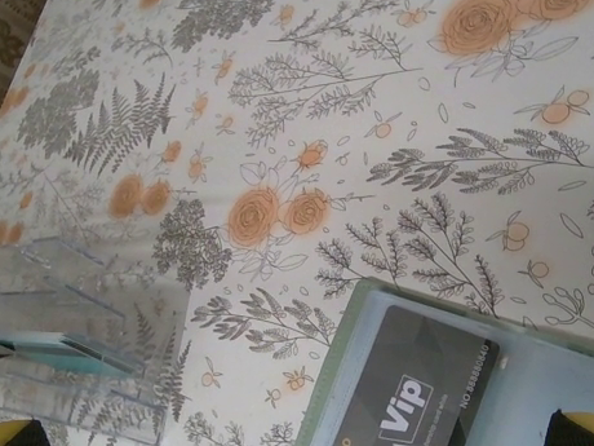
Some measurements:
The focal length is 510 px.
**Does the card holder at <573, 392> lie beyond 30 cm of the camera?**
No

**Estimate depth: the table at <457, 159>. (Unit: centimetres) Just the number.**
25.8

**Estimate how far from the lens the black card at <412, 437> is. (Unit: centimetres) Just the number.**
21.0

